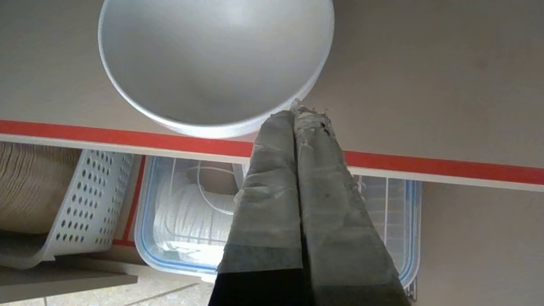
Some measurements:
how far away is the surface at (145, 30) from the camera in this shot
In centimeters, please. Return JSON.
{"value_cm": 21.1}
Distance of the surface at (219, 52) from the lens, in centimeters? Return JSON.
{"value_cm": 24.0}
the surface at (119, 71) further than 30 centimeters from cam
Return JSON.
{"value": false}
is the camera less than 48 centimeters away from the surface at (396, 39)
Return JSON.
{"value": true}
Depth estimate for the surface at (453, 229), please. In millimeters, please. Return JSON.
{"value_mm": 377}
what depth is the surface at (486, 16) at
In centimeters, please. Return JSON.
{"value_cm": 25.7}
